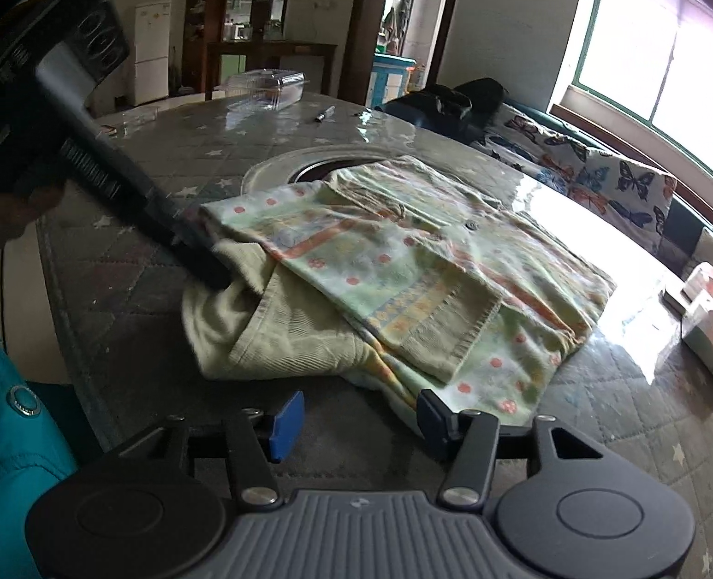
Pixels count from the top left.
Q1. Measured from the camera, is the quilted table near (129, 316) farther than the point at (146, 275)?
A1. no

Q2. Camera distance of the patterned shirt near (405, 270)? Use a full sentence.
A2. Measured from the camera, the patterned shirt near (405, 270) is 24.9 centimeters away.

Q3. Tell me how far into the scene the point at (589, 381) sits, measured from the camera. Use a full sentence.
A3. Seen from the camera, the point at (589, 381) lies at a depth of 21.5 centimeters.

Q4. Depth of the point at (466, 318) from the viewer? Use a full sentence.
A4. Looking through the camera, the point at (466, 318) is about 22.6 centimeters away.

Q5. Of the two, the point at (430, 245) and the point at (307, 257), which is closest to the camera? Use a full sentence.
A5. Of the point at (430, 245) and the point at (307, 257), the camera is closer to the point at (307, 257).

